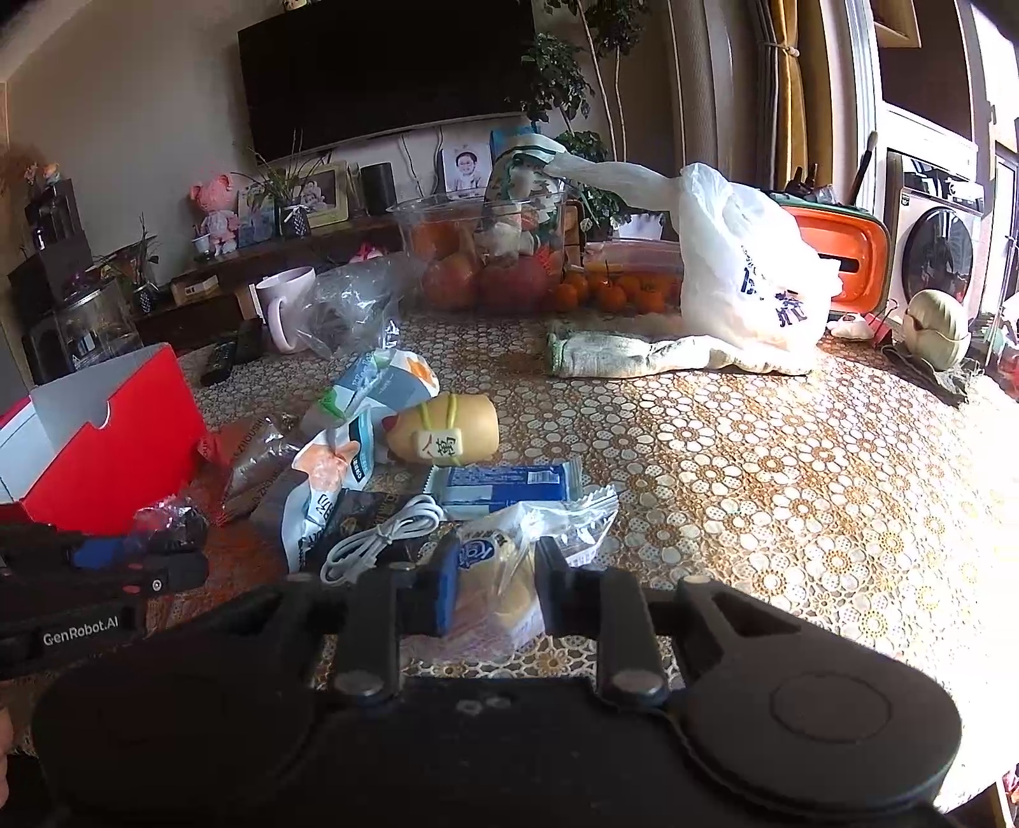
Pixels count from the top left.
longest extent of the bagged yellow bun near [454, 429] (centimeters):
7.4
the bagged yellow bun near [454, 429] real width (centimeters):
4.7
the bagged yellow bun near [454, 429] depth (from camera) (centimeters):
30.1
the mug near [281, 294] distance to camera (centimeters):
51.0
